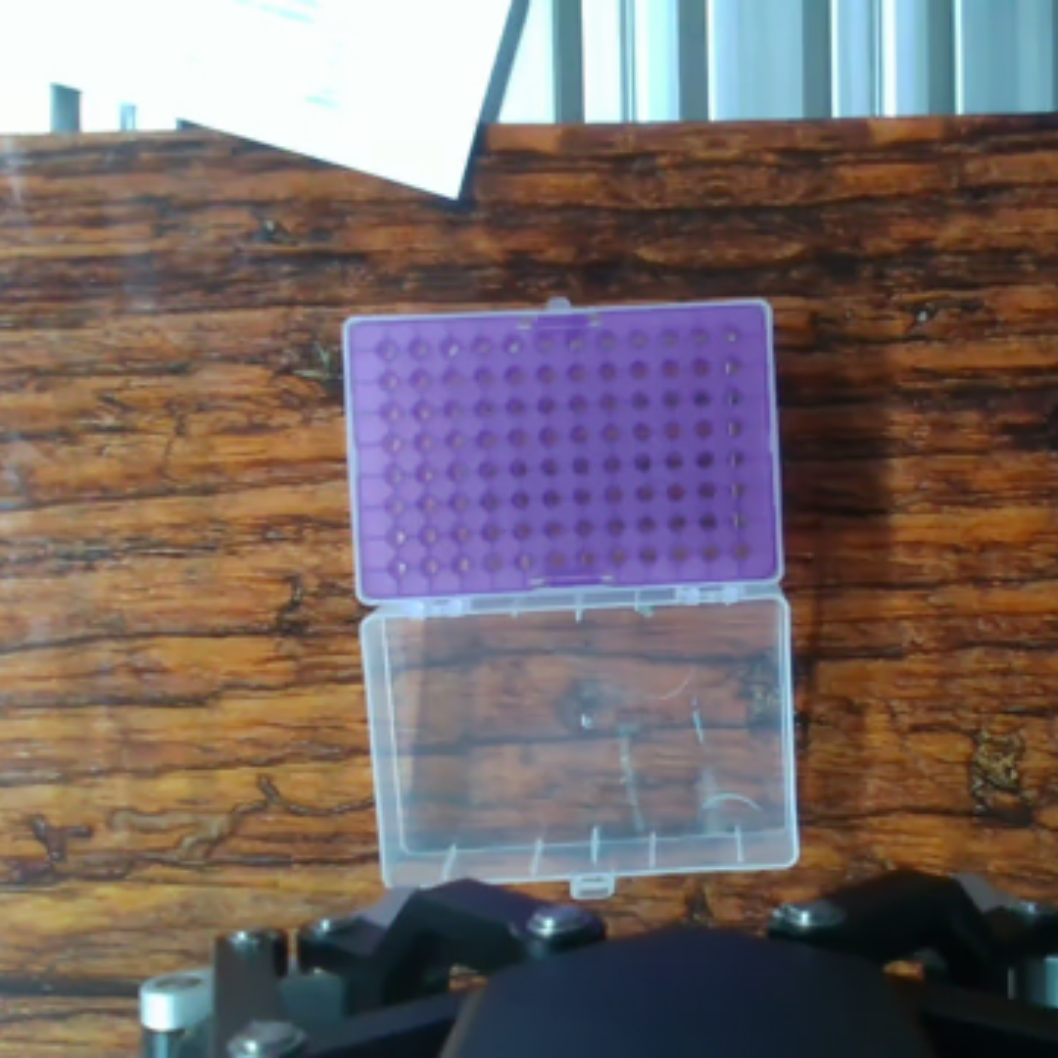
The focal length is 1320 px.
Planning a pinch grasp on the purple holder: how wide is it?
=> 7.9 centimeters.
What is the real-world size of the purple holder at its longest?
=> 12.2 centimeters.
